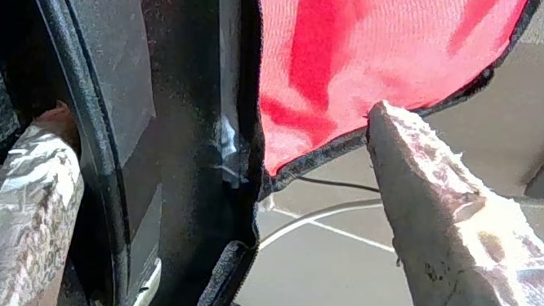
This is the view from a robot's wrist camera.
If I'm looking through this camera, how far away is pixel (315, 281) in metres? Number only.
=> 0.680
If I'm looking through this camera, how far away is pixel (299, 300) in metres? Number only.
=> 0.670
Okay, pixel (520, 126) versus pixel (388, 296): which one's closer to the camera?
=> pixel (520, 126)
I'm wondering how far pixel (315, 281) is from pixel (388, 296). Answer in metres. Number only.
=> 0.086
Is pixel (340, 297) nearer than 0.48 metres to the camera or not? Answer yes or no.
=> No.
